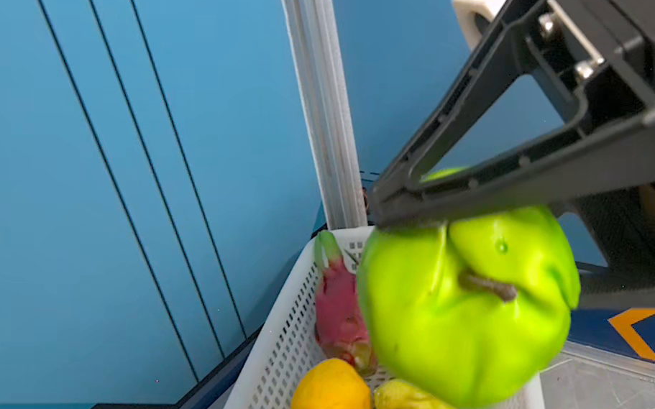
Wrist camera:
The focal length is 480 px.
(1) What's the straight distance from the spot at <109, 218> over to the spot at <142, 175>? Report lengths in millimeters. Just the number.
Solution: 47
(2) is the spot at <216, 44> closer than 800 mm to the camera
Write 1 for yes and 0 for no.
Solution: 1
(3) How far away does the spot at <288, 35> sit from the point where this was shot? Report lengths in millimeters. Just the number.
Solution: 643
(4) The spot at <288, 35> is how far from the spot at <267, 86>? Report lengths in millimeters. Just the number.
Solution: 69
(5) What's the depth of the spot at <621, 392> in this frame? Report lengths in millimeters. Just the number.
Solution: 454
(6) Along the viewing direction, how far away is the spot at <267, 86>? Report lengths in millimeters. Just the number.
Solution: 630
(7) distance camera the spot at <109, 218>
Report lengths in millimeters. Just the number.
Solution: 513
